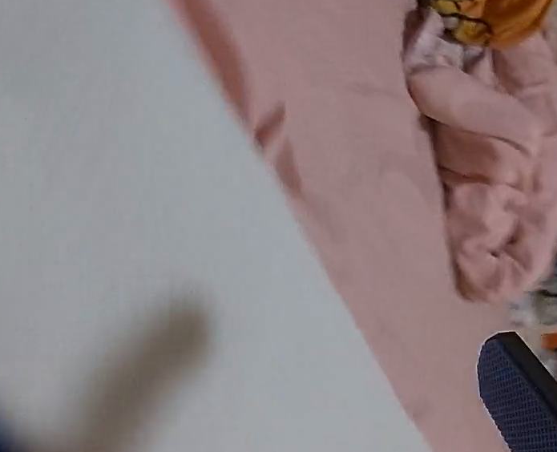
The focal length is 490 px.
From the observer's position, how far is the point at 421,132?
0.468 meters

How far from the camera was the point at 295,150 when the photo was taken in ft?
0.699

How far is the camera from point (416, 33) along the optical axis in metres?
0.488

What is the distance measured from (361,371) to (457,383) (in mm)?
368

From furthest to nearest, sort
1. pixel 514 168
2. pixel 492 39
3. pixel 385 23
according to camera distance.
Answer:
pixel 492 39, pixel 514 168, pixel 385 23

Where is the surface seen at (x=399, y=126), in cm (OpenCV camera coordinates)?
(9.7, -7.9, 38.3)

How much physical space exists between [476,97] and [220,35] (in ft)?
1.326

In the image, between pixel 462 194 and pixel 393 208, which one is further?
pixel 462 194

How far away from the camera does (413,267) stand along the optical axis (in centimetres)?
37.9

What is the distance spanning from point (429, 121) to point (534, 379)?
18.31 inches

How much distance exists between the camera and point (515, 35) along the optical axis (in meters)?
0.588

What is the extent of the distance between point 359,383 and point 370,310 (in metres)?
0.067

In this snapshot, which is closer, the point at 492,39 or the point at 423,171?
the point at 423,171

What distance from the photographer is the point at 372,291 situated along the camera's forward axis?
28.2 cm

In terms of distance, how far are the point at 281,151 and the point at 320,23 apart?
10.1 centimetres

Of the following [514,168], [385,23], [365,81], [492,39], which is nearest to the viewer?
[365,81]

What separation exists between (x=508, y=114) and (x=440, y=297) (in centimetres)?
21.4

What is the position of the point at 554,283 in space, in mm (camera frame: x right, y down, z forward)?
(984, 216, 1564)

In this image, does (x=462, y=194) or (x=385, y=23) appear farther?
(x=462, y=194)

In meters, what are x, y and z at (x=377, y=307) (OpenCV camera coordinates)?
(0.059, 0.049, 0.288)

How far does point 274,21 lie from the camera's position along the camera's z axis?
203 mm

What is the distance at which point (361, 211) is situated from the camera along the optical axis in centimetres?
28.0

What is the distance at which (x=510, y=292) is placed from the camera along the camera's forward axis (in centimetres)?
57.8
